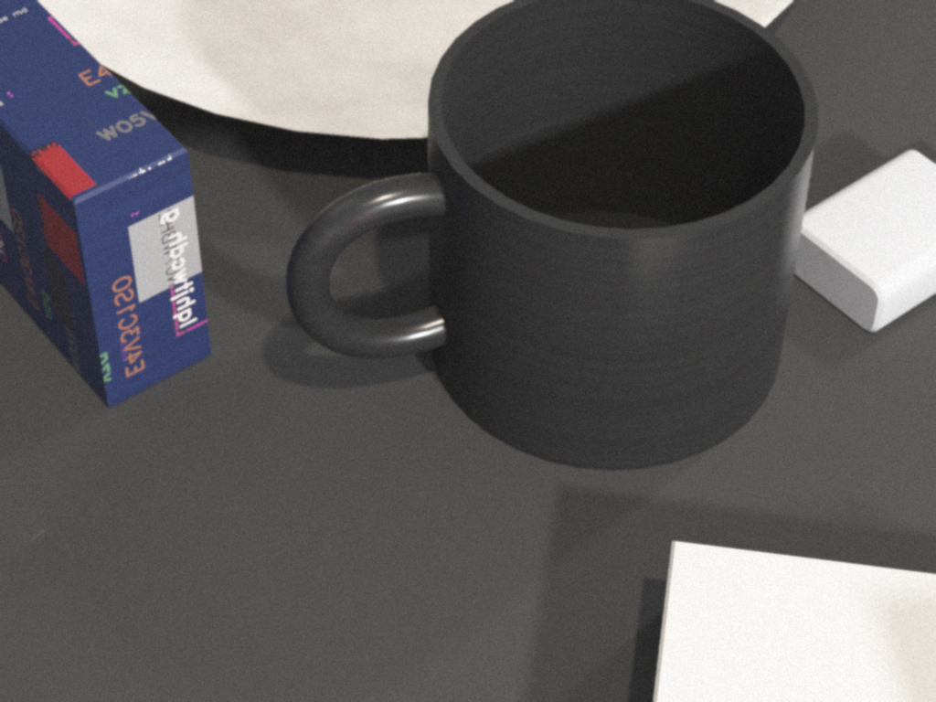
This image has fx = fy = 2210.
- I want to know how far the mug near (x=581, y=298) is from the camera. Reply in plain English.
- The camera is 48.4 cm from the mug near (x=581, y=298).
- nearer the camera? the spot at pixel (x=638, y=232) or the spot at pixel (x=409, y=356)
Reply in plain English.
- That's the spot at pixel (x=638, y=232).
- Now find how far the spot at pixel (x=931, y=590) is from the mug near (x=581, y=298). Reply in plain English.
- Best guess: 9.8 cm.
